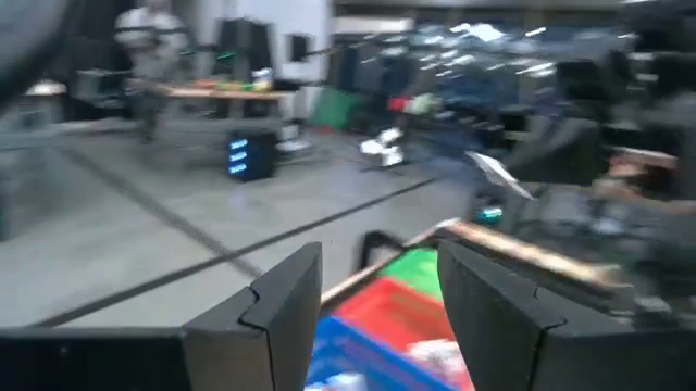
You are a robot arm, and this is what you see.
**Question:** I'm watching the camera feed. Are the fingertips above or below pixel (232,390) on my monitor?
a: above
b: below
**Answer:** a

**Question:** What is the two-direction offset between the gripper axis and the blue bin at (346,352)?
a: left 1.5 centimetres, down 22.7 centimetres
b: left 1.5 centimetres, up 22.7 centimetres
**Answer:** a

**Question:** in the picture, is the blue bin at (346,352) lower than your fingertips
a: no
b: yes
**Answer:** b

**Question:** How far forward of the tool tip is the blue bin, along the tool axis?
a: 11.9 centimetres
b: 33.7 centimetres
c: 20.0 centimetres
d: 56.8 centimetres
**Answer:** c

